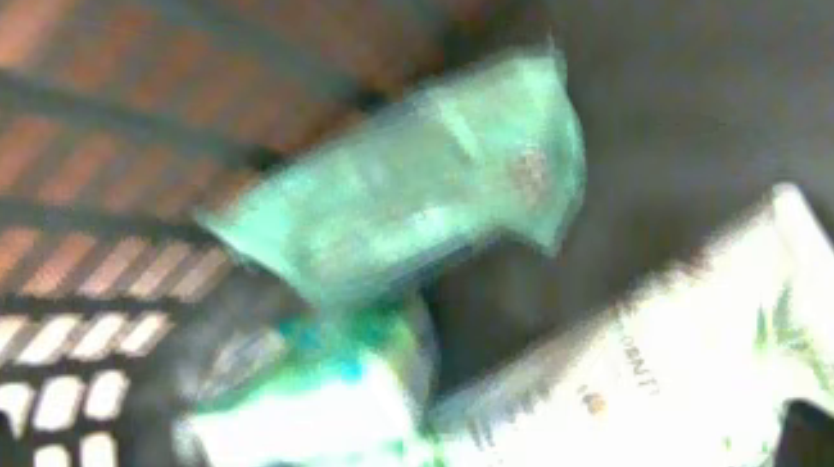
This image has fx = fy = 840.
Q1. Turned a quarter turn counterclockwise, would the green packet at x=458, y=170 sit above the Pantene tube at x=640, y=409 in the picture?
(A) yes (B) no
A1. (B)

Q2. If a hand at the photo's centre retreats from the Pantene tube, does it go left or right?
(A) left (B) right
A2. (A)

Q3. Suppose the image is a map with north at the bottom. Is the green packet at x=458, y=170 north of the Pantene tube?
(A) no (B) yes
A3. (A)

